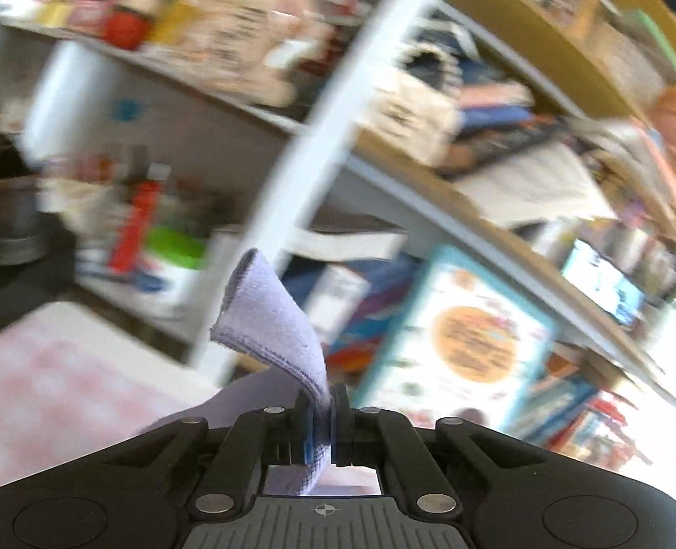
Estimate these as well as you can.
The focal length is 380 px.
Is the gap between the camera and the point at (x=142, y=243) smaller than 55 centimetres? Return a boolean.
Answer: true
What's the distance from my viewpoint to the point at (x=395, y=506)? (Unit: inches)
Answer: Somewhere near 2.3 inches.
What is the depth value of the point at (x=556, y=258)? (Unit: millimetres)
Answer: Estimated at 495 millimetres.
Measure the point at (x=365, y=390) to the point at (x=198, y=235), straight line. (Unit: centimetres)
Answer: About 33.3 centimetres apart.
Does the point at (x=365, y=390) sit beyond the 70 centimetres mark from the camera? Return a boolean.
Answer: false
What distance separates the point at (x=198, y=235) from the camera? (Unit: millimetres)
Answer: Around 545 millimetres.
